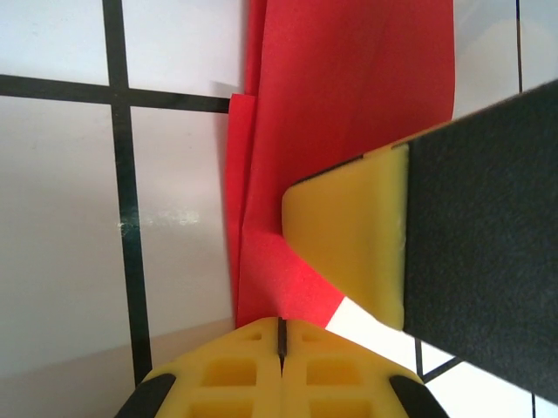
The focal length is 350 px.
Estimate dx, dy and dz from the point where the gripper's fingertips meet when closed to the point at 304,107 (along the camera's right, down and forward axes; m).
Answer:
(0.006, -0.064, 0.005)

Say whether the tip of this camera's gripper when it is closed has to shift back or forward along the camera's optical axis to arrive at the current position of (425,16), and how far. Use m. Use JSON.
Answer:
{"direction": "forward", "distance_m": 0.036}

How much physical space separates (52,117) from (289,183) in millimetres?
57

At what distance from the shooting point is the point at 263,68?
0.09 m

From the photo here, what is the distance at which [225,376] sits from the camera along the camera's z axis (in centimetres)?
7.2

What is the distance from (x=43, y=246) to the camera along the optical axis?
0.219ft

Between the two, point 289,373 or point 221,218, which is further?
point 221,218

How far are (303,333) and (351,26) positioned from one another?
0.09 m

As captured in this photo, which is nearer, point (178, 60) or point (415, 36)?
point (178, 60)

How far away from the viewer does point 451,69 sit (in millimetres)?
139

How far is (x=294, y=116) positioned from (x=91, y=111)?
0.05 m

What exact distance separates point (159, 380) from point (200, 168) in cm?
4.7

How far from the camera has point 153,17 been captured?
78 millimetres

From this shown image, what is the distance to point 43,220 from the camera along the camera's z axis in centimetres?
6.7

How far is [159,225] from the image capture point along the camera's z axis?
3.12 inches

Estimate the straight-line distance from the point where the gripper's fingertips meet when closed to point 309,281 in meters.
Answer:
0.02

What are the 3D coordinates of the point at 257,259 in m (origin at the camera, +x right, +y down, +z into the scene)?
(-0.005, 0.013, 0.091)

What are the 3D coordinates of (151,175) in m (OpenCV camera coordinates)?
(-0.029, -0.008, 0.078)

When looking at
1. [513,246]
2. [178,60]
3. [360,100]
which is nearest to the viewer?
[513,246]

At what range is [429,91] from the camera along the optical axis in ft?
0.43

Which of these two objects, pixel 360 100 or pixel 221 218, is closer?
pixel 221 218

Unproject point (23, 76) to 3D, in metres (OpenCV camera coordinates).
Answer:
(-0.048, -0.026, 0.065)

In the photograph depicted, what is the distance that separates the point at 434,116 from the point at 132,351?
130mm

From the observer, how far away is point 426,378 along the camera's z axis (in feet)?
0.45

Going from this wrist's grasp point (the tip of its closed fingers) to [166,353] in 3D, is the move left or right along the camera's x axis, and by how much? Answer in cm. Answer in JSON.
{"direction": "left", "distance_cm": 2.7}

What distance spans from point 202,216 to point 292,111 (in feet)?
0.13

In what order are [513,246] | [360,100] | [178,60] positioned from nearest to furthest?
[513,246], [178,60], [360,100]
